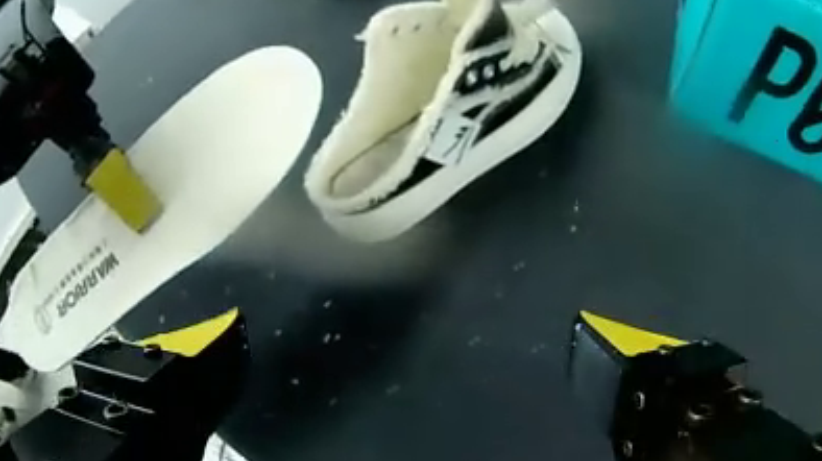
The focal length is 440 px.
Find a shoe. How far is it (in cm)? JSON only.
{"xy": [468, 78], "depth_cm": 26.0}
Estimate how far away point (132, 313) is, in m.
0.293
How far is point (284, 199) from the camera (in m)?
0.337
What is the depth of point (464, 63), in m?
0.251
